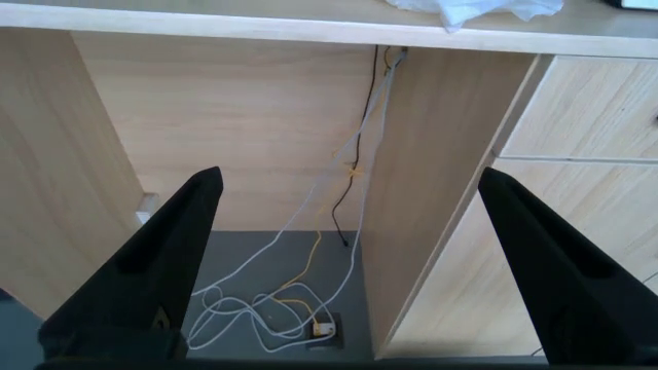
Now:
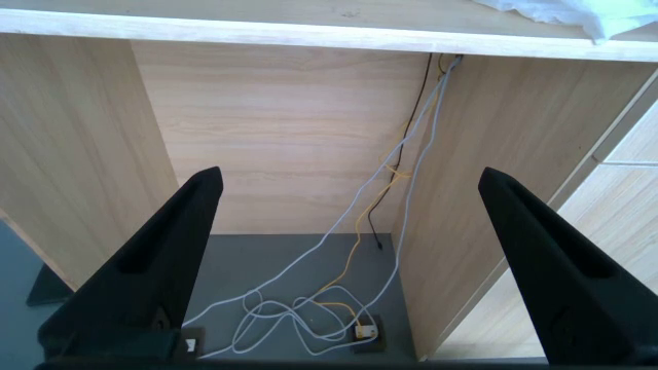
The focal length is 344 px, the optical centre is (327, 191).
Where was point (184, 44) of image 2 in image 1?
[127, 38]
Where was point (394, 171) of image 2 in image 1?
[350, 167]
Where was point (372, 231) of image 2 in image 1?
[336, 229]
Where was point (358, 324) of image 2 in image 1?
[315, 321]
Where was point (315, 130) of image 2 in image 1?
[269, 125]
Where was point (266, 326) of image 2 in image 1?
[223, 322]
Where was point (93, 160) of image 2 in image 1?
[21, 153]
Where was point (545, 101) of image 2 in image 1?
[461, 94]
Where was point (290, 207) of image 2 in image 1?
[253, 203]
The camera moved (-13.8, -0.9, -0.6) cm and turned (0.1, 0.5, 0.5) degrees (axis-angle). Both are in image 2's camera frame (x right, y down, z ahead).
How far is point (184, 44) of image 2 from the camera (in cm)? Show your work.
Same point in image 1: (127, 38)
Lens distortion: small
With the camera's turn undone = (127, 38) rotated by (-0.1, -0.5, -0.5) degrees = (122, 40)
Parallax in x = 122 − 184 = -62 px
Pixels from centre = 122 − 327 = -205 px
Depth = (focal length × move right − pixels from centre × move ahead) ÷ parallax = (344 × (-13.8) − (-205) × (-0.6)) ÷ (-62) = (-4747.2 − 123) ÷ (-62) = -4870.2 ÷ (-62) = 78.6 cm
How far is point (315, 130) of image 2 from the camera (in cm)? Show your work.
Same point in image 1: (269, 125)
Lens distortion: small
With the camera's turn undone = (269, 125) rotated by (-0.1, -0.5, -0.5) degrees = (265, 126)
Parallax in x = 265 − 315 = -50 px
Pixels from centre = 265 − 327 = -62 px
Depth = (focal length × move right − pixels from centre × move ahead) ÷ parallax = (344 × (-13.8) − (-62) × (-0.6)) ÷ (-50) = (-4747.2 − 37.2) ÷ (-50) = -4784.4 ÷ (-50) = 95.7 cm
